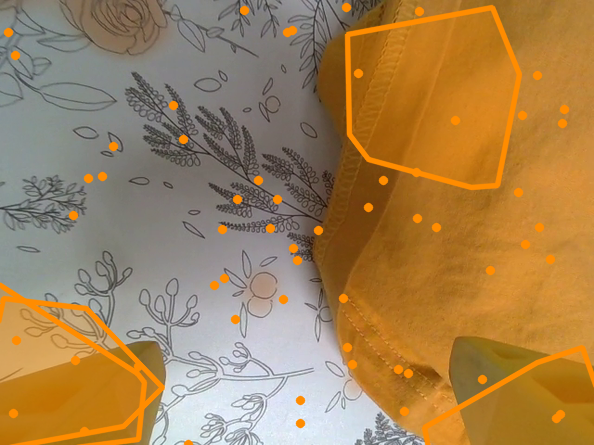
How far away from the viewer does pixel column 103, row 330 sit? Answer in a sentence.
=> It's roughly 4.7 inches from the lens.
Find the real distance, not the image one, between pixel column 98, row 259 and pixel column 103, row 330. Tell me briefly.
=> Approximately 0.9 inches.
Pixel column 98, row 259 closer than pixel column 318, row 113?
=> Yes
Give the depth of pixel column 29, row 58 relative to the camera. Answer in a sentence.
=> I'd estimate 4.2 inches.
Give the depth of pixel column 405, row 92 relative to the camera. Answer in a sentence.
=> The depth is 4.8 inches.
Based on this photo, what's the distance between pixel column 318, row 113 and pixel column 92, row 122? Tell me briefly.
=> Best guess: 3.1 inches.
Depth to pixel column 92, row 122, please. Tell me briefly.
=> 4.5 inches, roughly.
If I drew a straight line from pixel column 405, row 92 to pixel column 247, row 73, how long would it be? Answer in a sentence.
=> I get 2.2 inches.
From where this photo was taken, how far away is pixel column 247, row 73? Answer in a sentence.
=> Pixel column 247, row 73 sits about 5.1 inches away.
